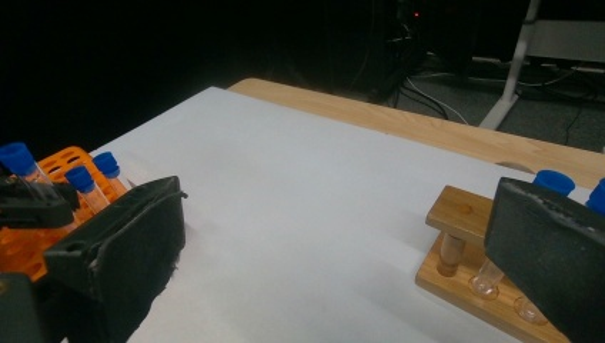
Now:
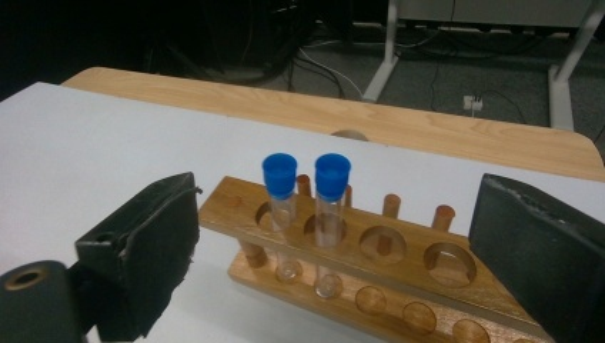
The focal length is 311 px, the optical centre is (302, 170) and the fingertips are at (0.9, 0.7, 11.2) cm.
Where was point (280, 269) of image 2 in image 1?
[473, 282]
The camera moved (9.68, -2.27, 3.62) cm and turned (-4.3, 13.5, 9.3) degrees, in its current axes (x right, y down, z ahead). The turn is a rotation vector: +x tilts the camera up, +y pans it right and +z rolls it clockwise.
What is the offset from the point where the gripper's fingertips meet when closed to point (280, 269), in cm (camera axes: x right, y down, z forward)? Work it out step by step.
In image 1: (473, 282)
Lens distortion: small
Corrected for the turn = (473, 282) rotated by (4.3, -13.5, -9.3) degrees = (397, 227)
Disparity in x = 397 - 280 = 117 px
Pixels from centre = 397 - 302 = 95 px
Depth = (focal length * move right - pixels from centre * move ahead) / disparity = (311 * 9.68 - 95 * 3.62) / 117 = (3010.48 - 343.9) / 117 = 2666.58 / 117 = 22.8 cm
Right of the camera = (x - centre x) * depth / focal length = (280 - 302) * 22.8 / 311 = -1.6 cm
Down from the camera = (y - centre y) * depth / focal length = (269 - 170) * 22.8 / 311 = 7.3 cm
Offset = (right, down, depth) - fingertips = (-1.6, 7.3, 22.8) - (0.9, 0.7, 11.2) = (-2.5, 6.6, 11.6) cm
Would closing now pinch that exact spot? no
